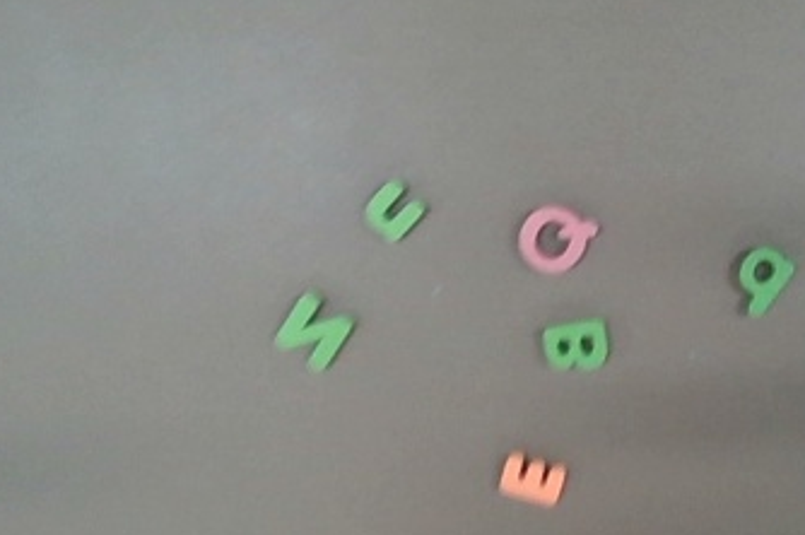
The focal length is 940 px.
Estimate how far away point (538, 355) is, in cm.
48.9
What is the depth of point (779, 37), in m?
0.456
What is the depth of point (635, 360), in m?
0.489
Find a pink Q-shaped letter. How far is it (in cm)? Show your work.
Pixel: (574, 230)
Opposite edges: (539, 270), (569, 209)
Span in pixels = √((569 − 539)² + (270 − 209)²) = 68 px
True span ≈ 3.4 cm
Depth = focal length × true span ÷ span in pixels = 940 × 3.4 ÷ 68 = 47.0 cm
